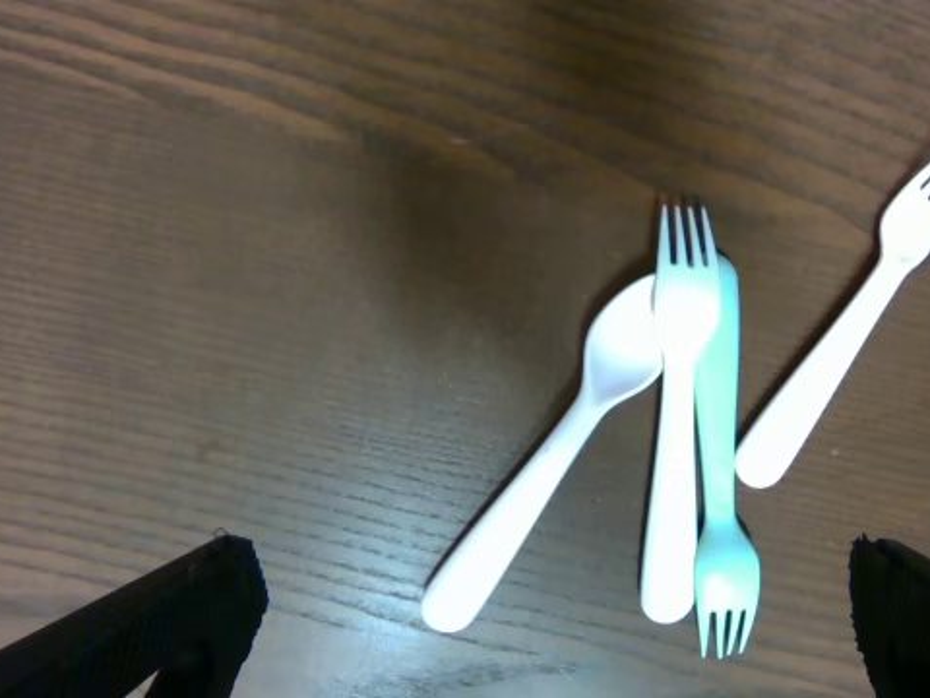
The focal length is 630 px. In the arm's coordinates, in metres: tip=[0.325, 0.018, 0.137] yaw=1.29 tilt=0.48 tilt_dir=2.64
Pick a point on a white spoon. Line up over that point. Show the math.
White spoon: at (619, 349)
Spot straight below the gripper: (500, 441)
Error right in the image ~ 0.044 m
Error up in the image ~ 0.036 m
Image right, in the arm's axes = (cos(yaw), sin(yaw)) = (cos(1.29), sin(1.29)) = (0.277, 0.961)
Image up, in the arm's axes = (-sin(yaw), cos(yaw)) = (-0.961, 0.277)
Move = error right * image right + error up * image up = 0.044 * (0.277, 0.961) + 0.036 * (-0.961, 0.277) = (-0.022, 0.052) m
New position = tip + move = (0.325, 0.018) + (-0.022, 0.052) = (0.303, 0.070) m
Distance to move = sqrt((-0.022)**2 + 0.052**2) = 0.056 m
Lined up to begin with (within 0.02 m)? 0.056 >= 0.02, so no
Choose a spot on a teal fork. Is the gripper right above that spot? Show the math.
Teal fork: at (727, 561)
Spot straight below the gripper: (500, 441)
Error right in the image ~ 0.087 m
Error up in the image ~ -0.045 m
Image right, in the arm's axes = (cos(yaw), sin(yaw)) = (cos(1.29), sin(1.29)) = (0.277, 0.961)
Image up, in the arm's axes = (-sin(yaw), cos(yaw)) = (-0.961, 0.277)
Move = error right * image right + error up * image up = 0.087 * (0.277, 0.961) + (-0.045) * (-0.961, 0.277) = (0.067, 0.071) m
New position = tip + move = (0.325, 0.018) + (0.067, 0.071) = (0.392, 0.089) m
Distance to move = sqrt(0.067**2 + 0.071**2) = 0.098 m
Lined up (within 0.02 m)? 0.098 >= 0.02, so no
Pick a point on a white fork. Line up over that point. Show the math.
White fork: at (921, 212)
Spot straight below the gripper: (500, 441)
Error right in the image ~ 0.169 m
Error up in the image ~ 0.093 m
Image right, in the arm's axes = (cos(yaw), sin(yaw)) = (cos(1.29), sin(1.29)) = (0.277, 0.961)
Image up, in the arm's axes = (-sin(yaw), cos(yaw)) = (-0.961, 0.277)
Move = error right * image right + error up * image up = 0.169 * (0.277, 0.961) + 0.093 * (-0.961, 0.277) = (-0.043, 0.188) m
New position = tip + move = (0.325, 0.018) + (-0.043, 0.188) = (0.282, 0.206) m
Distance to move = sqrt((-0.043)**2 + 0.188**2) = 0.193 m
Lined up to begin with (within 0.02 m)? 0.193 >= 0.02, so no
